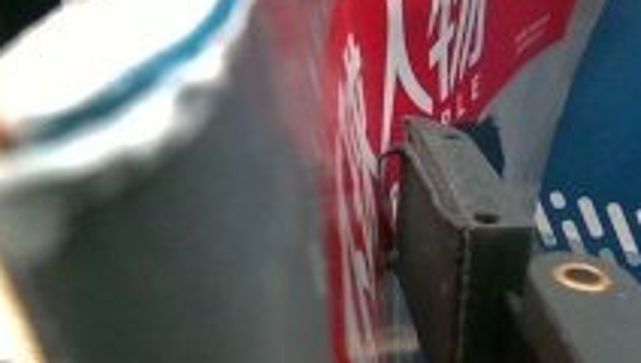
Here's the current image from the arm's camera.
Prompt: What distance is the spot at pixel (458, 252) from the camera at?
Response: 7.5 cm.

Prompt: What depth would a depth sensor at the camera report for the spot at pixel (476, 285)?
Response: 7.5 cm.

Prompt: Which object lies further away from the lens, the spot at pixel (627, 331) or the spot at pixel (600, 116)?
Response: The spot at pixel (600, 116).

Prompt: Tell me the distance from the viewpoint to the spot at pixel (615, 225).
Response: 26.2 cm.

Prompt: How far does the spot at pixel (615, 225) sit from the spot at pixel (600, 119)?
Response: 4.5 cm.

